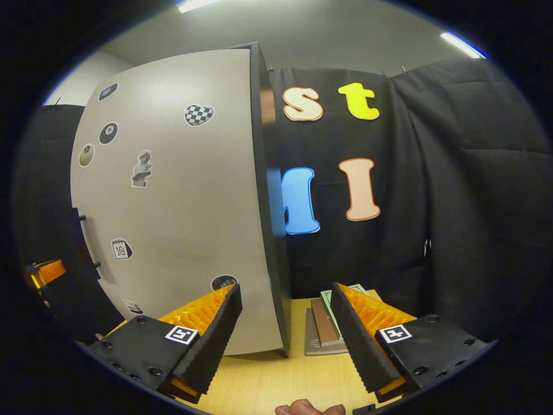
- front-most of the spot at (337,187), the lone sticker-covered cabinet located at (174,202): lone sticker-covered cabinet located at (174,202)
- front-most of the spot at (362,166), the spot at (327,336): spot at (327,336)
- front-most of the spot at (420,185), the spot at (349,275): spot at (420,185)
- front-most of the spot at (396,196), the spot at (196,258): spot at (196,258)
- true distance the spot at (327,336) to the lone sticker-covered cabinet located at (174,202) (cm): 70.2
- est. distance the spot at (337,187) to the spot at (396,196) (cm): 30.2
